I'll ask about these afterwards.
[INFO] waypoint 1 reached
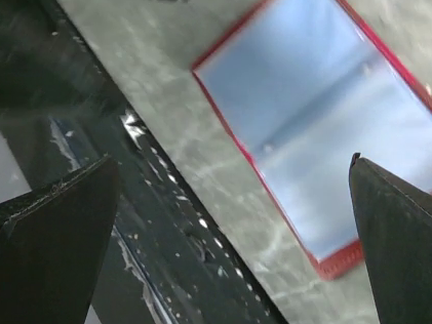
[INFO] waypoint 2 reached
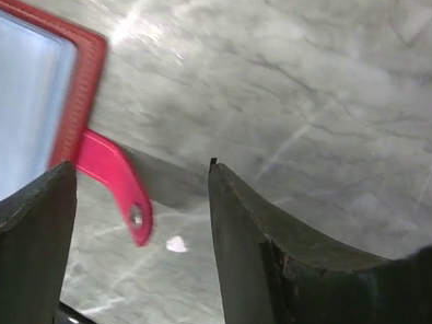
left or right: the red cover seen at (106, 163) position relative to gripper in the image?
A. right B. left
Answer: B
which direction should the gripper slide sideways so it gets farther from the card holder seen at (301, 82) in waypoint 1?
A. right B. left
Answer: B
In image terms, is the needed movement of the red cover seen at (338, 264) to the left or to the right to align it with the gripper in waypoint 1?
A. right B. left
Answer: B
